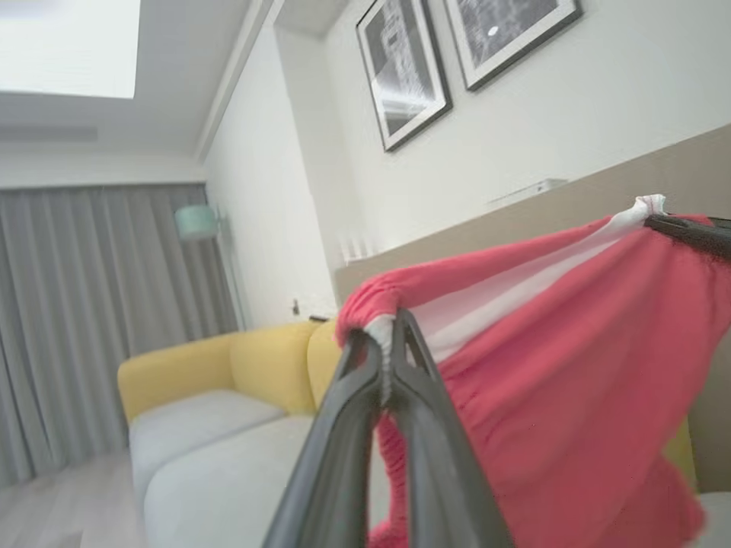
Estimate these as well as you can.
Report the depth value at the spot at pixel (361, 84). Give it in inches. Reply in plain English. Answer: From the viewpoint of this photo, the spot at pixel (361, 84) is 72.3 in away.
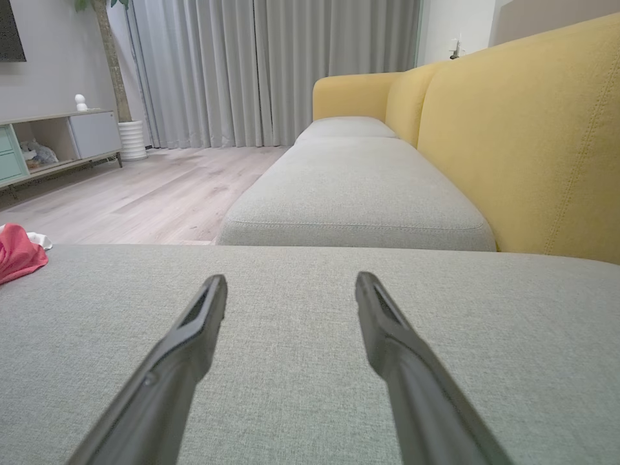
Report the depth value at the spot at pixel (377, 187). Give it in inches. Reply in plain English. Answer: From the viewpoint of this photo, the spot at pixel (377, 187) is 28.8 in away.
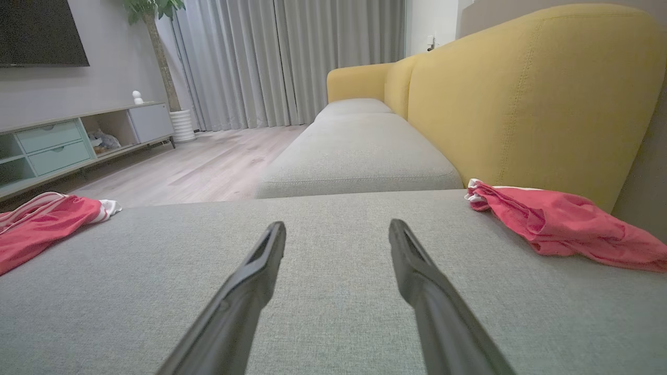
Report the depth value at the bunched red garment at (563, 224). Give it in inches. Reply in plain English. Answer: From the viewpoint of this photo, the bunched red garment at (563, 224) is 9.7 in away.
